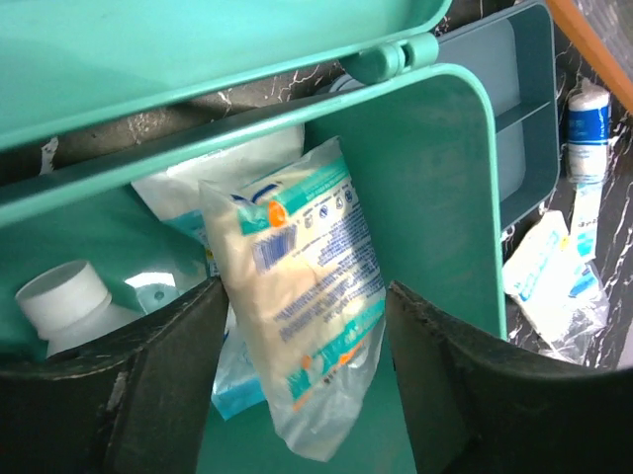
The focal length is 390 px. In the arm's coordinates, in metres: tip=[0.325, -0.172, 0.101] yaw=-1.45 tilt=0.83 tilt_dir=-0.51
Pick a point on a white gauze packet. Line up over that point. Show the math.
White gauze packet: pixel (289, 234)
Spot straight below the gripper: (304, 288)
Gap right in the picture ~ -0.006 m
Gap up in the picture ~ 0.022 m
Picture right, in the arm's axes = (cos(yaw), sin(yaw)) = (cos(-1.45), sin(-1.45)) = (0.121, -0.993)
Picture up, in the arm's axes = (-sin(yaw), cos(yaw)) = (0.993, 0.121)
Move = gap right * picture right + gap up * picture up = -0.006 * (0.121, -0.993) + 0.022 * (0.993, 0.121) = (0.021, 0.009) m
Target = tip + move = (0.325, -0.172) + (0.021, 0.009) = (0.346, -0.163) m
Length of the move = sqrt(0.021**2 + 0.009**2) = 0.023 m
Lined up to begin with (within 0.02 m)? 0.023 >= 0.02, so no
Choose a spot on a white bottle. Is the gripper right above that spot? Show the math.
White bottle: pixel (64, 301)
Spot straight below the gripper: (304, 288)
Gap right in the picture ~ -0.079 m
Gap up in the picture ~ -0.004 m
Picture right, in the arm's axes = (cos(yaw), sin(yaw)) = (cos(-1.45), sin(-1.45)) = (0.121, -0.993)
Picture up, in the arm's axes = (-sin(yaw), cos(yaw)) = (0.993, 0.121)
Move = gap right * picture right + gap up * picture up = -0.079 * (0.121, -0.993) + (-0.004) * (0.993, 0.121) = (-0.014, 0.078) m
Target = tip + move = (0.325, -0.172) + (-0.014, 0.078) = (0.311, -0.094) m
Length of the move = sqrt((-0.014)**2 + 0.078**2) = 0.079 m
Lined up (within 0.02 m)? 0.079 >= 0.02, so no
